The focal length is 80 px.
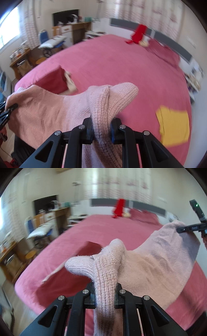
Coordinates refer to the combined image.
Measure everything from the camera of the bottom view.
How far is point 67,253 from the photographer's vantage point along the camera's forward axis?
54.9cm

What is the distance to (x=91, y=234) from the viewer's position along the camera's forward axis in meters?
0.801

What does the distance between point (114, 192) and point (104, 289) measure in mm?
2156

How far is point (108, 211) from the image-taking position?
1.800 metres

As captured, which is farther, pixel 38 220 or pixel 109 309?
pixel 38 220

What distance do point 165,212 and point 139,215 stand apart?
871 mm

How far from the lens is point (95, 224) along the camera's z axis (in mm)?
1098

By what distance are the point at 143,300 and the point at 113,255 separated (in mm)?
75

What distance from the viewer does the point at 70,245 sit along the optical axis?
634 mm

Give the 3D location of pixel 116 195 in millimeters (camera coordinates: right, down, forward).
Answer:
(321, -1464, 1555)

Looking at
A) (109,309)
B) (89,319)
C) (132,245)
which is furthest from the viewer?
(132,245)

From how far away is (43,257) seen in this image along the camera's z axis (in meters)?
0.520

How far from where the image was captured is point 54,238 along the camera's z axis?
1496 mm

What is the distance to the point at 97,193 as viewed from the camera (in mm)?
1616

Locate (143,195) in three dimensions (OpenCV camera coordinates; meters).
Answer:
(0.993, -1.459, 1.355)

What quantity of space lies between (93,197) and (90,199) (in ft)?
0.349

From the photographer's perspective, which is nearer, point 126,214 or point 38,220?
point 38,220
